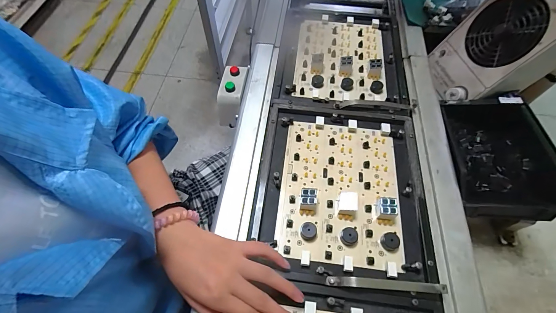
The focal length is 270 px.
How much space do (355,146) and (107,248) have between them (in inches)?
13.52

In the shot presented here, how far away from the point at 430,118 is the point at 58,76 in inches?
19.82

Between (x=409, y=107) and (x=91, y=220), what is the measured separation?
46.0 centimetres

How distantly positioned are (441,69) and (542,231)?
1.097 ft

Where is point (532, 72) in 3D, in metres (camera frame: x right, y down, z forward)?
(0.415, -0.137, 0.441)

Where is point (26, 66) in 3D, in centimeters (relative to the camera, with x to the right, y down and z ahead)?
(-22.5, -8.0, 24.2)

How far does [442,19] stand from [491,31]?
136 mm

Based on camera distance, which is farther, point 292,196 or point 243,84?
point 243,84

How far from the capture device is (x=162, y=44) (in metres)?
1.589

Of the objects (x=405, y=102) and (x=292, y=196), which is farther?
(x=405, y=102)

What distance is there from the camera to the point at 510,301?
0.410 meters

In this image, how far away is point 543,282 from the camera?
1.403 ft

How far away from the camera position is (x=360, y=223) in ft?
1.198

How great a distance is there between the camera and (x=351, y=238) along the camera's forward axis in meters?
0.344

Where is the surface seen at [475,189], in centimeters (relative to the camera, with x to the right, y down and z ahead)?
(31.4, 5.3, 42.9)

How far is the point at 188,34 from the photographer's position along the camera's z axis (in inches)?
66.12

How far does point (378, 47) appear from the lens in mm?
536

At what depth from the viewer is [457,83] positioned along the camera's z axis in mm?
500

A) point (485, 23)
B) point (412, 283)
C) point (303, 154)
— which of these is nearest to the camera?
point (412, 283)

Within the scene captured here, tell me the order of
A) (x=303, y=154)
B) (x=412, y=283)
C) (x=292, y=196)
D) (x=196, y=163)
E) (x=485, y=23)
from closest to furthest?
(x=412, y=283)
(x=292, y=196)
(x=303, y=154)
(x=485, y=23)
(x=196, y=163)

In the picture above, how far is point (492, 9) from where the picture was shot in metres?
0.459

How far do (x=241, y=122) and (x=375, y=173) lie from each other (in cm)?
22.0

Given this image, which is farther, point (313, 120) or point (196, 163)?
point (196, 163)
